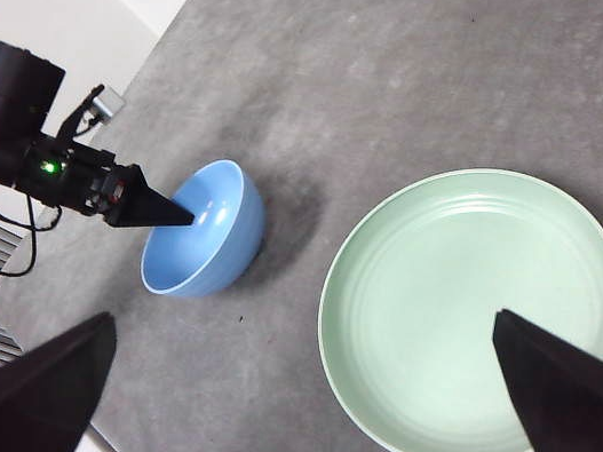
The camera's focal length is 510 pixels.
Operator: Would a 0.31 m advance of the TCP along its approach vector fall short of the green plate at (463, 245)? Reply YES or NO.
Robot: NO
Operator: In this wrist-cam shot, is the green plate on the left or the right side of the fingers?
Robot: right
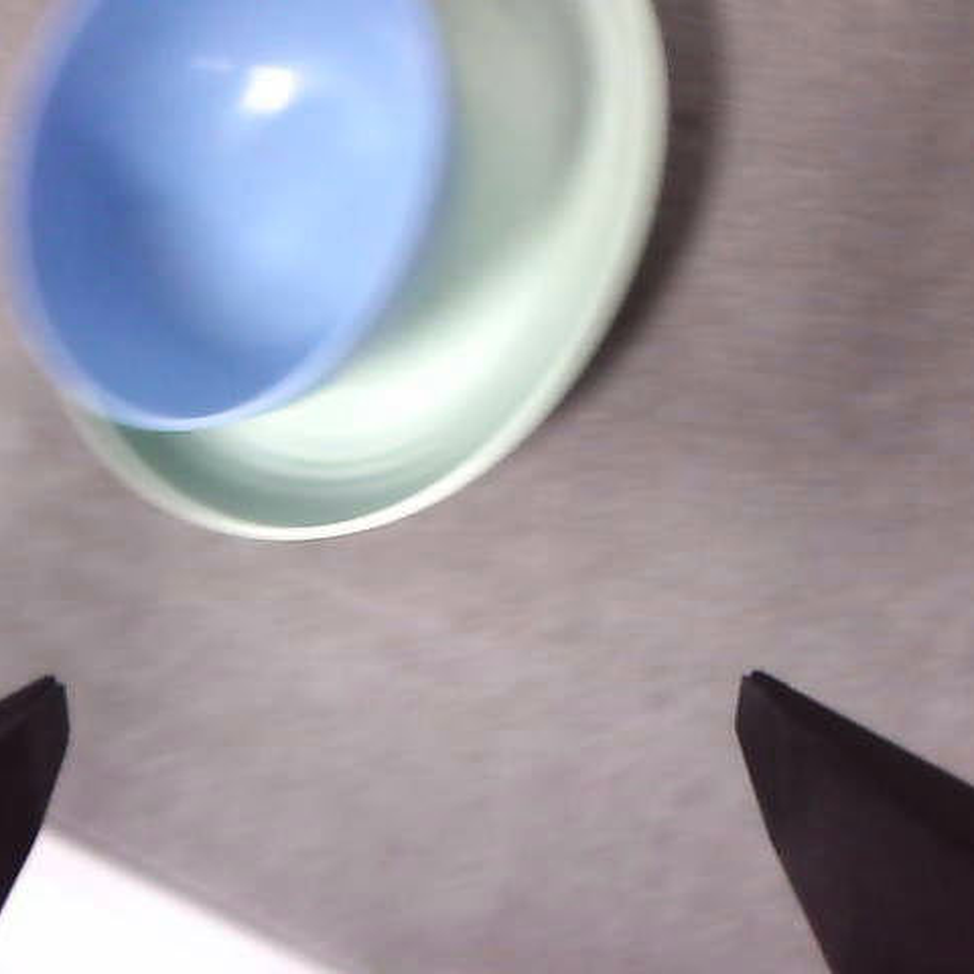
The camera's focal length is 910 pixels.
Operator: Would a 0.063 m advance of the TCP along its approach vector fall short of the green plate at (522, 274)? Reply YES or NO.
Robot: YES
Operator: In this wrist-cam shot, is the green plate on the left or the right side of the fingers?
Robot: right
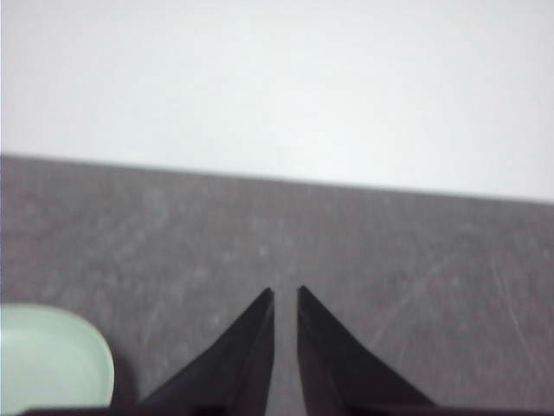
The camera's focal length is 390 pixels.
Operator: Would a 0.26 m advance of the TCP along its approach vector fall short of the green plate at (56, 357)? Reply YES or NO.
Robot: NO
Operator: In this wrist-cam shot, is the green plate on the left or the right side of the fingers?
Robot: left
